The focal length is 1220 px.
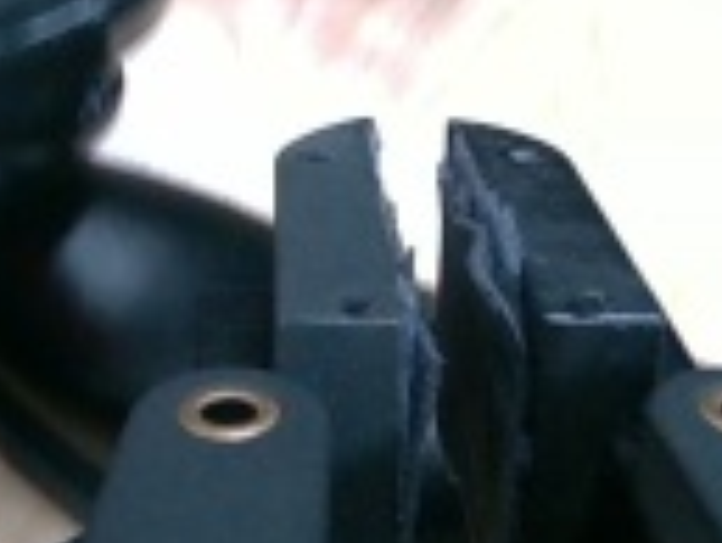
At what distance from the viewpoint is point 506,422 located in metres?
0.085

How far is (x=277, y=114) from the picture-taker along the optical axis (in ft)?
1.300

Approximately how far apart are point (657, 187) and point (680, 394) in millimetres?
371

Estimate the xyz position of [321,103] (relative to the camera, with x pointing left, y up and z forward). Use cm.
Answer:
(1.4, 5.6, 40.5)

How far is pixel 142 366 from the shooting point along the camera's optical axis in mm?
280

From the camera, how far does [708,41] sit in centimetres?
48.5

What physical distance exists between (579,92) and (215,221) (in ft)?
0.625

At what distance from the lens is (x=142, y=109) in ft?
1.248

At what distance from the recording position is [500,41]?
0.447 metres

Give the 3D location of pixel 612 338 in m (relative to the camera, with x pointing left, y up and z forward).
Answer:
(-0.016, -0.004, 0.080)

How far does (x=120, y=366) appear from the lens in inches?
11.06

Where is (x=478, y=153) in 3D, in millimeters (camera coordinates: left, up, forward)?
(-10, 10, 104)

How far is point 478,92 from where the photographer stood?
1.415ft

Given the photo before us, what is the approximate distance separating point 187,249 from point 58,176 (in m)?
0.041

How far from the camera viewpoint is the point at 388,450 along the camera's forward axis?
8.1 centimetres

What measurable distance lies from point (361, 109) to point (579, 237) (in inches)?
12.76

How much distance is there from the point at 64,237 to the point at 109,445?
51 mm
